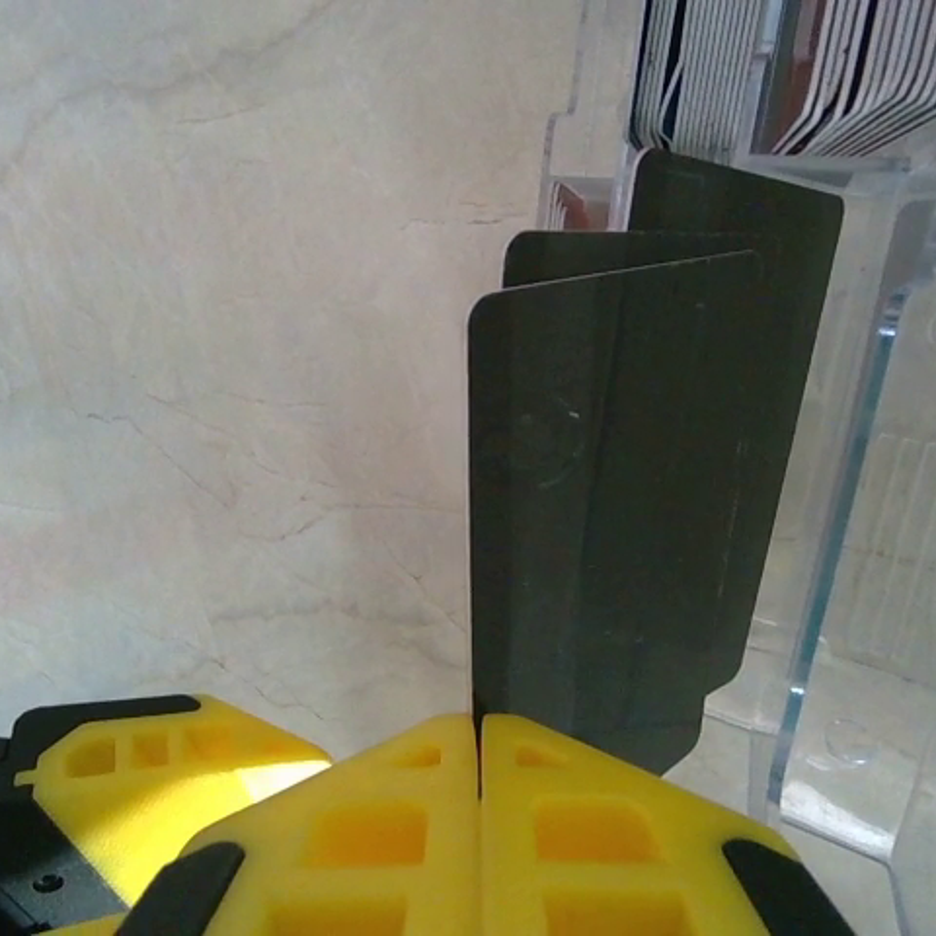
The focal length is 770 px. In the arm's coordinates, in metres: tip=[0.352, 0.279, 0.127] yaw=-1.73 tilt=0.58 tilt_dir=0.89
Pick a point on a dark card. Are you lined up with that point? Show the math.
Dark card: pixel (632, 507)
Spot straight below the gripper: (703, 537)
Gap right in the image: about 0.010 m (as if seen from straight overhead; perspective puts the point's pixel left of the landing spot)
Gap up in the image: about 0.027 m
Image right, in the arm's axes = (cos(yaw), sin(yaw)) = (cos(-1.73), sin(-1.73)) = (-0.159, -0.987)
Image up, in the arm's axes = (-sin(yaw), cos(yaw)) = (0.987, -0.159)
Move = gap right * image right + gap up * image up = 0.010 * (-0.159, -0.987) + 0.027 * (0.987, -0.159) = (0.025, -0.014) m
New position = tip + move = (0.352, 0.279) + (0.025, -0.014) = (0.377, 0.265) m
Length of the move = sqrt(0.025^2 + (-0.014)^2) = 0.029 m
Lined up (within 0.02 m)? 0.029 >= 0.02, so no
